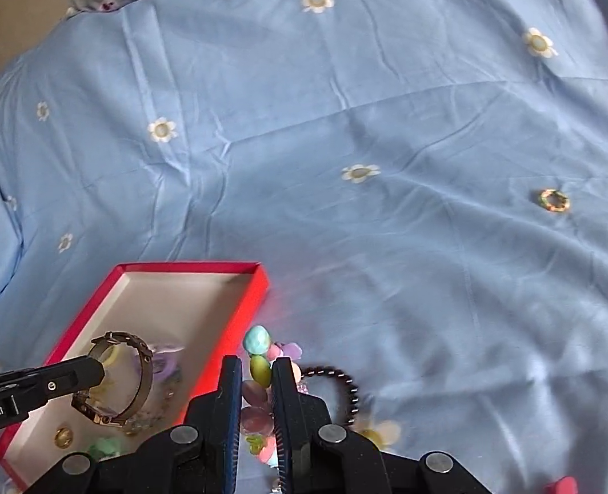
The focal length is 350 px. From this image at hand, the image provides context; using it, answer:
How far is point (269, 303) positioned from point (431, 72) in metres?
0.368

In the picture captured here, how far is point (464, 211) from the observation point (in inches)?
11.67

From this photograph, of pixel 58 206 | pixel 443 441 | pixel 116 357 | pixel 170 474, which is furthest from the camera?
pixel 58 206

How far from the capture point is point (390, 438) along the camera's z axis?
188 mm

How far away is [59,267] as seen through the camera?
54.8 centimetres

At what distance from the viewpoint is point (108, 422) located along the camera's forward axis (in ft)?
0.798

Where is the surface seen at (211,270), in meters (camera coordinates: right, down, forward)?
(-0.094, 0.024, 0.349)

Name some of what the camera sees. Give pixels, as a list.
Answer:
- small gold ring (554, 201)
- colourful bead bracelet (258, 341)

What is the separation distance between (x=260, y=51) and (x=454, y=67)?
28.5 cm

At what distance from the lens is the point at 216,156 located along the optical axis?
51.9 cm

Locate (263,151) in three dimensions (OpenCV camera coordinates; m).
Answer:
(-0.057, -0.141, 0.499)

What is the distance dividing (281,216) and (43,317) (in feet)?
1.377

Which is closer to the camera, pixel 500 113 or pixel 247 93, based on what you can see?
pixel 500 113

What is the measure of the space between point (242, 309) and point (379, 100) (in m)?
0.335

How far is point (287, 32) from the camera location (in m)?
0.465

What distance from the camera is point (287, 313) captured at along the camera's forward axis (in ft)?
0.979

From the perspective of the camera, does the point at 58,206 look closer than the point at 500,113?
No

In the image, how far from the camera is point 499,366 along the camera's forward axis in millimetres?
194
